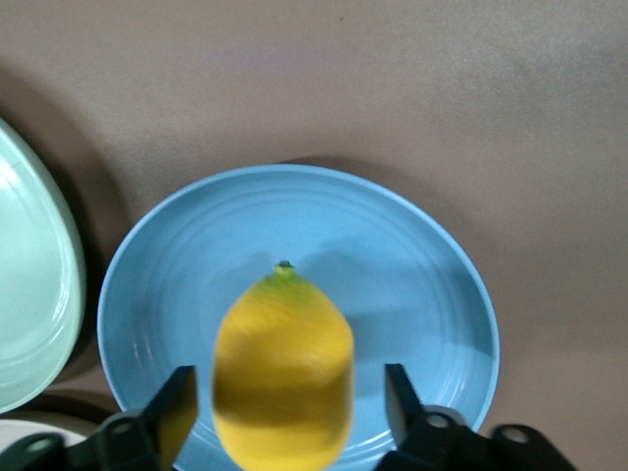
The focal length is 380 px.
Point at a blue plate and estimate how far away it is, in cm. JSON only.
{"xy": [410, 294], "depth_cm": 17.7}
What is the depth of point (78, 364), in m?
0.23
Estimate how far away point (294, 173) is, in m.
0.16
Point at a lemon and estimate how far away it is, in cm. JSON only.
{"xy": [282, 382], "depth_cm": 14.3}
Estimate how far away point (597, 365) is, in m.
0.19
